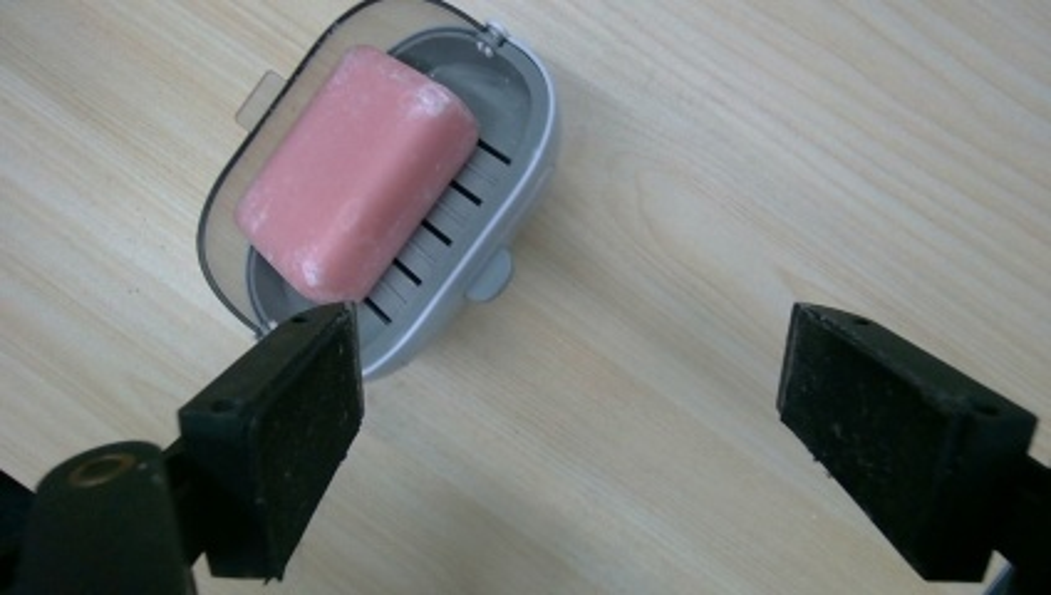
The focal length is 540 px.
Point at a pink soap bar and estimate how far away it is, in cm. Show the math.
Pixel: (370, 154)
Opposite edges: (283, 274), (427, 78)
Span in pixels = sqrt((427 - 283)^2 + (274 - 78)^2) = 243 px
Physical span: about 7.5 cm
Depth = focal length * physical span / span in pixels = 540 * 7.5 / 243 = 16.7 cm
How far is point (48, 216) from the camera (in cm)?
22.8
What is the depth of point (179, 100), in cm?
22.6
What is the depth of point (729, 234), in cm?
22.0
